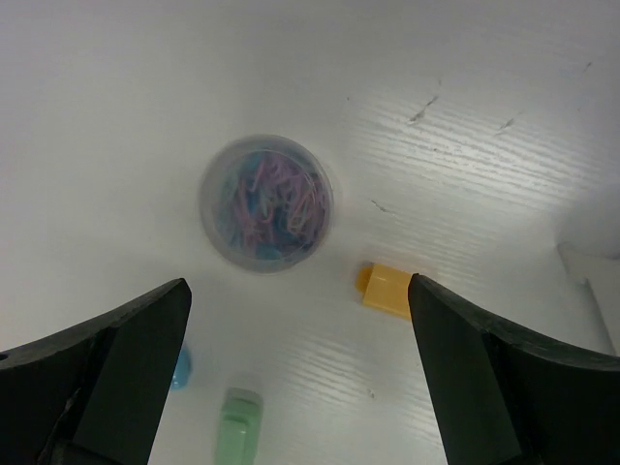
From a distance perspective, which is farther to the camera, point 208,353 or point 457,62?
point 208,353

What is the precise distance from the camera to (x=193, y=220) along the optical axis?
21.8cm

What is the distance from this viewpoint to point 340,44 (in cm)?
19.7

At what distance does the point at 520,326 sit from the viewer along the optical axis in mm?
94

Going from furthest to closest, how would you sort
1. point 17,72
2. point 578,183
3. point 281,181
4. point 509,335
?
point 17,72 > point 578,183 > point 281,181 > point 509,335

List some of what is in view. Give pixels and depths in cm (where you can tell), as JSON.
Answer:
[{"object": "blue cap", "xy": [181, 366]}, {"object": "yellow cap", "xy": [387, 289], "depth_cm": 19.3}, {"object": "green cap", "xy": [237, 426], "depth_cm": 21.4}]

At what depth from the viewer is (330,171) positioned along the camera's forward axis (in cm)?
20.5

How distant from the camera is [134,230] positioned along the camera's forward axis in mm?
223

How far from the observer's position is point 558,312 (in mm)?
198

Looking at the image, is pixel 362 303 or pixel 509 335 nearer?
pixel 509 335

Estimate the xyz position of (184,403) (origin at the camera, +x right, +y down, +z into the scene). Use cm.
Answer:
(-7.8, 10.3, 23.2)

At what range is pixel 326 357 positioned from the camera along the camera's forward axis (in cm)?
21.7

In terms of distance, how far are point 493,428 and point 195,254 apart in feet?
0.582

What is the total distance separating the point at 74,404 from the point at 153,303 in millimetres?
40

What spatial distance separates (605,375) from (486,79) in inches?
6.97

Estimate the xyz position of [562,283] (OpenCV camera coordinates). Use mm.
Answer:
(130, 25, 197)

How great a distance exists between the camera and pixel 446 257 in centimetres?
20.3

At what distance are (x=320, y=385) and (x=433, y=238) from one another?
0.343ft
